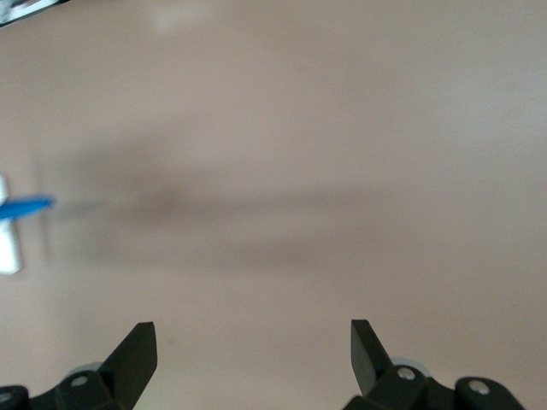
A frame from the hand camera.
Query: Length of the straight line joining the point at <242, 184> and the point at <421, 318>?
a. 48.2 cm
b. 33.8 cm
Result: b. 33.8 cm
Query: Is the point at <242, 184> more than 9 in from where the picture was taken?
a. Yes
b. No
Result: a. Yes
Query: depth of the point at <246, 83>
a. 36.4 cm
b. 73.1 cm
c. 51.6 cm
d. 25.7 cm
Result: c. 51.6 cm
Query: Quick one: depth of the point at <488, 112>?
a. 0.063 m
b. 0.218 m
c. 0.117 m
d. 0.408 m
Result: d. 0.408 m
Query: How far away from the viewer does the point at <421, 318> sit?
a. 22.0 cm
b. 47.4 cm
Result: b. 47.4 cm
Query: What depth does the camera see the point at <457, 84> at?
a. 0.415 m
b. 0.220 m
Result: a. 0.415 m
